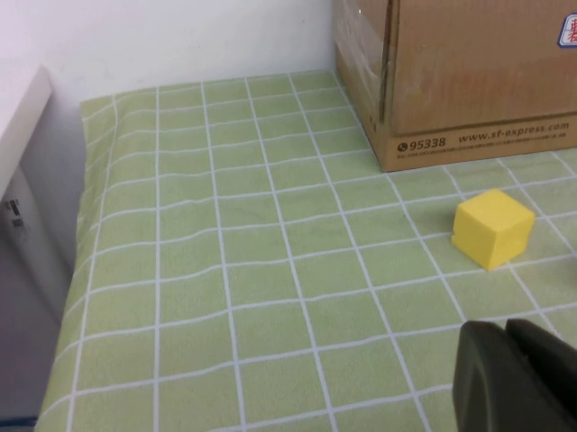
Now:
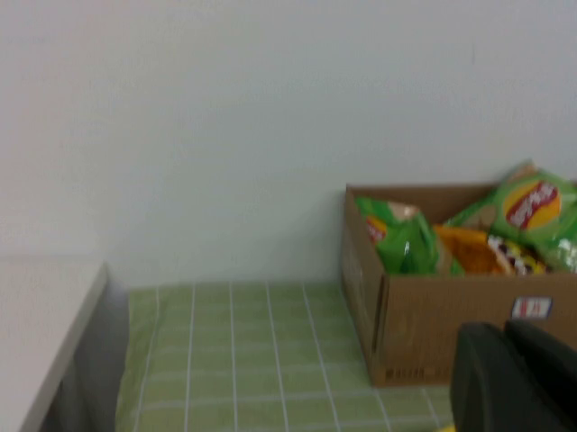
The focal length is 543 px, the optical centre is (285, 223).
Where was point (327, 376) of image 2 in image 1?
[326, 165]
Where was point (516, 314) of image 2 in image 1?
[564, 44]
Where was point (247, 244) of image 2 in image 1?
[215, 28]
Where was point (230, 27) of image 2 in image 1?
out of view
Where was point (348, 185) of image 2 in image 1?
out of view
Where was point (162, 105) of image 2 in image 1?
out of view
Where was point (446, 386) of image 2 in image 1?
[473, 160]
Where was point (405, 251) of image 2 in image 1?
out of view
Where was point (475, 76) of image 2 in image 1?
out of view
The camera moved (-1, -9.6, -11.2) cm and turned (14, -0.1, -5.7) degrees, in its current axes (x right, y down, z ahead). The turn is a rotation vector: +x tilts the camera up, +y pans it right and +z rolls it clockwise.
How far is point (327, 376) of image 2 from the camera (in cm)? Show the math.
In image 1: (326, 165)
Lens distortion: small
Corrected for the turn = (326, 165) rotated by (-14, 0.1, 5.7) degrees = (326, 303)
Disparity in y = 303 - 376 = -73 px
Pixels from centre = 303 - 223 = 80 px
Depth = (focal length · move down - pixels from centre · move ahead) / disparity = (543 · (-9.6) - 80 · (-11.2)) / (-73) = (-5212.8 - (-896)) / (-73) = -4316.8 / (-73) = 59.1 cm
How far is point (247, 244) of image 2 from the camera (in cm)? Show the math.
In image 1: (215, 28)
Lens distortion: small
Corrected for the turn = (215, 28) rotated by (-14, 0.1, 5.7) degrees = (232, 163)
Disparity in y = 163 - 244 = -81 px
Pixels from centre = 163 - 223 = -60 px
Depth = (focal length · move down - pixels from centre · move ahead) / disparity = (543 · (-9.6) - (-60) · (-11.2)) / (-81) = (-5212.8 - 672) / (-81) = -5884.8 / (-81) = 72.7 cm
